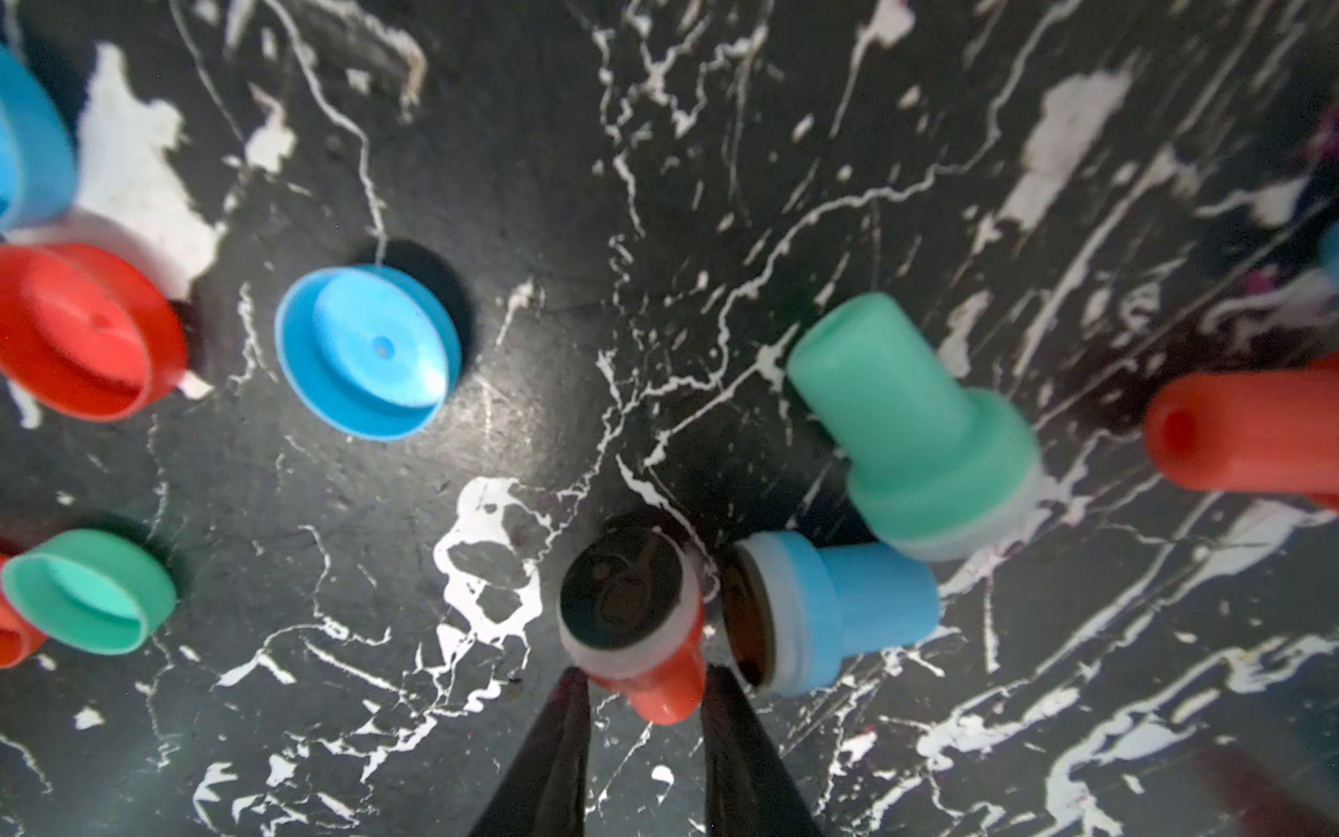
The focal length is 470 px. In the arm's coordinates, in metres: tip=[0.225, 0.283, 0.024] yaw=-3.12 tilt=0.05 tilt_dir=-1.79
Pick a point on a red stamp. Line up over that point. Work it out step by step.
Red stamp: at (630, 630)
Where the gripper would land: (653, 691)
Error right in the image ~ -0.003 m
Error up in the image ~ 0.025 m
Image right, in the arm's axes = (cos(yaw), sin(yaw)) = (cos(-3.12), sin(-3.12)) = (-1.000, -0.022)
Image up, in the arm's axes = (-sin(yaw), cos(yaw)) = (0.022, -1.000)
Move = error right * image right + error up * image up = -0.003 * (-1.000, -0.022) + 0.025 * (0.022, -1.000) = (0.004, -0.025) m
Target = tip + move = (0.225, 0.283) + (0.004, -0.025) = (0.229, 0.258) m
Length of the move = sqrt(0.004**2 + (-0.025)**2) = 0.025 m
Lined up to begin with (within 0.02 m)? 0.025 >= 0.02, so no
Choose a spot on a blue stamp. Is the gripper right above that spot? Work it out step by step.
Blue stamp: at (834, 609)
Where the gripper would land: (653, 691)
Error right in the image ~ 0.031 m
Error up in the image ~ 0.026 m
Image right, in the arm's axes = (cos(yaw), sin(yaw)) = (cos(-3.12), sin(-3.12)) = (-1.000, -0.022)
Image up, in the arm's axes = (-sin(yaw), cos(yaw)) = (0.022, -1.000)
Move = error right * image right + error up * image up = 0.031 * (-1.000, -0.022) + 0.026 * (0.022, -1.000) = (-0.030, -0.027) m
Target = tip + move = (0.225, 0.283) + (-0.030, -0.027) = (0.195, 0.256) m
Length of the move = sqrt((-0.030)**2 + (-0.027)**2) = 0.040 m
Lined up (within 0.02 m)? 0.040 >= 0.02, so no
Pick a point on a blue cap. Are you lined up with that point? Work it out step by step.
Blue cap: at (370, 351)
Where the gripper would land: (653, 691)
Error right in the image ~ -0.048 m
Error up in the image ~ 0.064 m
Image right, in the arm's axes = (cos(yaw), sin(yaw)) = (cos(-3.12), sin(-3.12)) = (-1.000, -0.022)
Image up, in the arm's axes = (-sin(yaw), cos(yaw)) = (0.022, -1.000)
Move = error right * image right + error up * image up = -0.048 * (-1.000, -0.022) + 0.064 * (0.022, -1.000) = (0.049, -0.063) m
Target = tip + move = (0.225, 0.283) + (0.049, -0.063) = (0.274, 0.220) m
Length of the move = sqrt(0.049**2 + (-0.063)**2) = 0.080 m
Lined up (within 0.02 m)? 0.080 >= 0.02, so no
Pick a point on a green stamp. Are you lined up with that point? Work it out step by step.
Green stamp: at (912, 427)
Where the gripper would land: (653, 691)
Error right in the image ~ 0.037 m
Error up in the image ~ 0.057 m
Image right, in the arm's axes = (cos(yaw), sin(yaw)) = (cos(-3.12), sin(-3.12)) = (-1.000, -0.022)
Image up, in the arm's axes = (-sin(yaw), cos(yaw)) = (0.022, -1.000)
Move = error right * image right + error up * image up = 0.037 * (-1.000, -0.022) + 0.057 * (0.022, -1.000) = (-0.036, -0.058) m
Target = tip + move = (0.225, 0.283) + (-0.036, -0.058) = (0.189, 0.225) m
Length of the move = sqrt((-0.036)**2 + (-0.058)**2) = 0.068 m
Lined up (within 0.02 m)? 0.068 >= 0.02, so no
